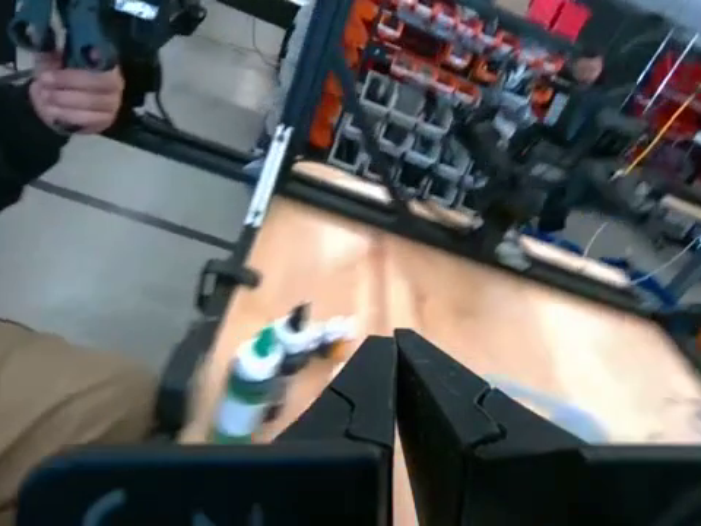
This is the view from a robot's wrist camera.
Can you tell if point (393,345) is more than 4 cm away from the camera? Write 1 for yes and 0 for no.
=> 1
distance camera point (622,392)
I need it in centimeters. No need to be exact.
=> approximately 63 cm
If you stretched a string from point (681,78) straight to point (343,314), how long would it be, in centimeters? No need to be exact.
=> approximately 449 cm
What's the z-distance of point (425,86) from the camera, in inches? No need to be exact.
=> approximately 87 in
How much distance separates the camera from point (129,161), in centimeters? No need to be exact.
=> approximately 217 cm
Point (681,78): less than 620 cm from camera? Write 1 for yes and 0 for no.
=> 1
